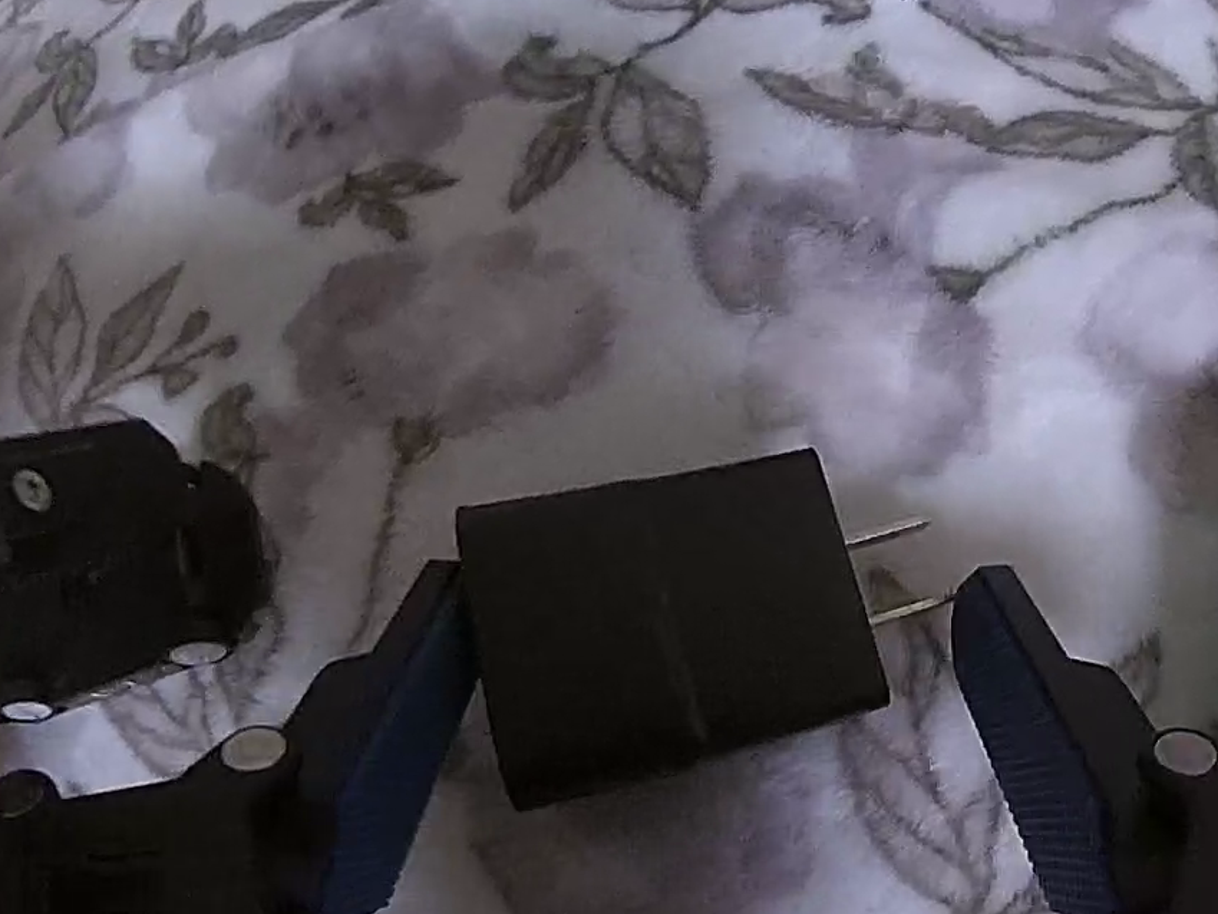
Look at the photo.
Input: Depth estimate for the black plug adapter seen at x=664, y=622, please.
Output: Approximately 10.8 centimetres
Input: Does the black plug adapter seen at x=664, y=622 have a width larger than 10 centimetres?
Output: No
